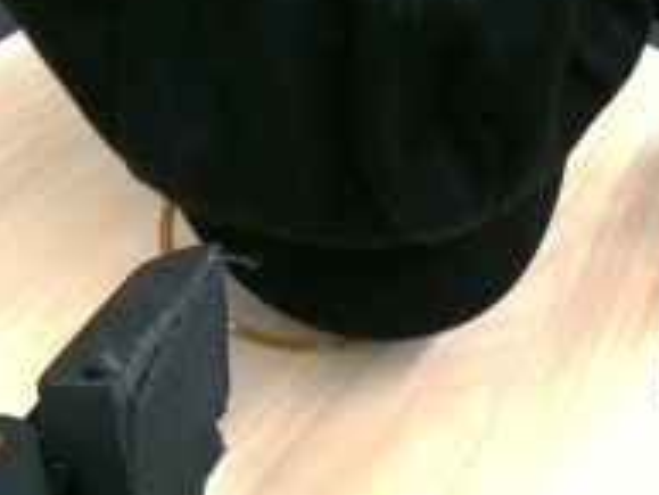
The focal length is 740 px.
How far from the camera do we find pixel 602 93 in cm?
24.4

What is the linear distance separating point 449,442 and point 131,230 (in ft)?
0.637

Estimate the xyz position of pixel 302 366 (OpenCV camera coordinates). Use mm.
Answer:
(-12, 56, 347)

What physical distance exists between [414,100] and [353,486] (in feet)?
0.583

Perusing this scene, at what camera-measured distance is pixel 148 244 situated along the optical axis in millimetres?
387

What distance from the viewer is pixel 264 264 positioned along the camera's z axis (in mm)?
289

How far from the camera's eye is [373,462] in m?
0.318

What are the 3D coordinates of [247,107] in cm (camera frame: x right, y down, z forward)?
(-2.2, -3.9, 20.9)

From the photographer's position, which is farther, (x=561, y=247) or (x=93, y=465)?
(x=561, y=247)

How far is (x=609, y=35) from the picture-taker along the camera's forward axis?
0.236 meters

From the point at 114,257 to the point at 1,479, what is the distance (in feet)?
1.082

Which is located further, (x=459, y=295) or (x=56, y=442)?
(x=459, y=295)

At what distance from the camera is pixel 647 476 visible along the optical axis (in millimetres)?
319

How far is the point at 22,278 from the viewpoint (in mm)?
370

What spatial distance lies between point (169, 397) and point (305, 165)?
0.141 m

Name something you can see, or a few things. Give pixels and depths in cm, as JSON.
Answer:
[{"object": "cap", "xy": [329, 59], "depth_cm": 19.8}]

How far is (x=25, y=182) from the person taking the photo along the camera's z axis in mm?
410

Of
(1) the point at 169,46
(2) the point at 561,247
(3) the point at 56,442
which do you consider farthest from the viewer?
(2) the point at 561,247
